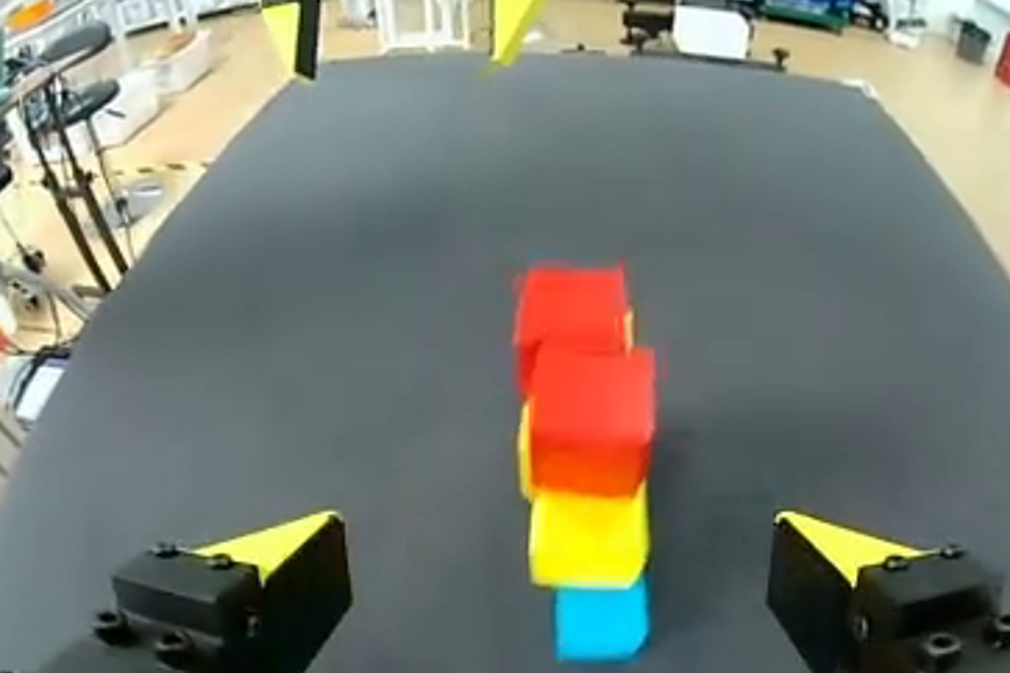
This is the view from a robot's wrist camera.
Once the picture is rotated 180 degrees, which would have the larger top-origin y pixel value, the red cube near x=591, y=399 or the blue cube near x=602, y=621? the red cube
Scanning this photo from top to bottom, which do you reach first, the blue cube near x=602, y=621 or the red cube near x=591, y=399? the red cube
